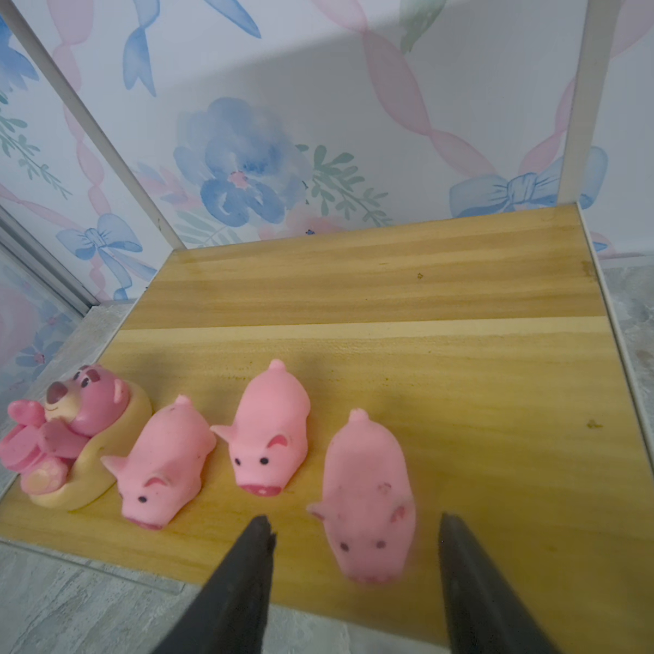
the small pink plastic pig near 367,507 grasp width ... 31 mm
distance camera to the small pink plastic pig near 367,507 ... 113 mm
